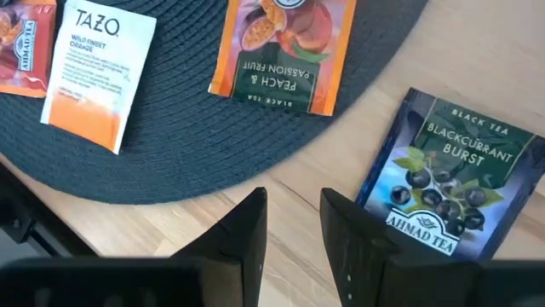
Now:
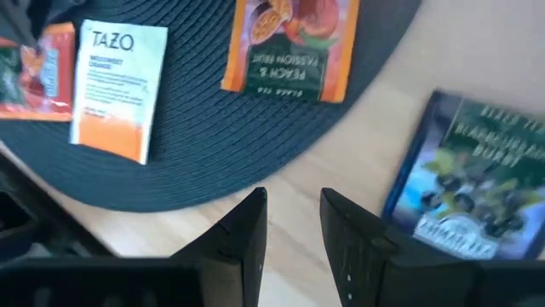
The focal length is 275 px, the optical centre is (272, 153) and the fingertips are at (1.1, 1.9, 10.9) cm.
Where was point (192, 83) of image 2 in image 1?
[178, 78]
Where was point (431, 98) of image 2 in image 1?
[406, 95]
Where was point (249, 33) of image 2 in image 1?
[241, 39]
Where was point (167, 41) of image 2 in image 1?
[155, 32]
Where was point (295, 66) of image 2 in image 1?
[286, 77]
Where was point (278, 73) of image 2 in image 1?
[268, 82]
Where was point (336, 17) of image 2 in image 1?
[329, 33]
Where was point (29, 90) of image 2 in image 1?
[0, 60]
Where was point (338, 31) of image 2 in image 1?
[330, 47]
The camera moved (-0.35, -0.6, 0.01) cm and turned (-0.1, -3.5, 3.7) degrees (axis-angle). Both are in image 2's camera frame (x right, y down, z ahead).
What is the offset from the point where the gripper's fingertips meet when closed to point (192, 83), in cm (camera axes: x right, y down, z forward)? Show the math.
Same point in image 1: (178, 78)
Lens distortion: small
Corrected for the turn = (178, 78) rotated by (0.1, 3.5, -3.7) degrees = (192, 84)
Shift in y = 84 - 83 = 1 px, too small to triangulate
Estimated depth ≈ 15.9 cm
Right of the camera = (x - centre x) * depth / focal length = (192 - 272) * 15.9 / 275 = -4.6 cm
Down from the camera = (y - centre y) * depth / focal length = (83 - 153) * 15.9 / 275 = -4.0 cm
From the fingertips = (right, down, depth) - fingertips = (-4.6, -4.0, 15.9) - (1.1, 1.9, 10.9) = (-5.7, -5.9, 5.0) cm
Would closing now pinch that exact spot? no
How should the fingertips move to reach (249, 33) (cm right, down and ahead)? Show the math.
Same point in image 1: (241, 39)
Lens distortion: too large to triangulate
Estimated depth ≈ 14.4 cm
Right of the camera = (x - centre x) * depth / focal length = (249 - 272) * 14.4 / 275 = -1.2 cm
Down from the camera = (y - centre y) * depth / focal length = (33 - 153) * 14.4 / 275 = -6.3 cm
From the fingertips = (right, down, depth) - fingertips = (-1.2, -6.3, 14.4) - (1.1, 1.9, 10.9) = (-2.3, -8.2, 3.5) cm
Would closing now pinch that exact spot? no
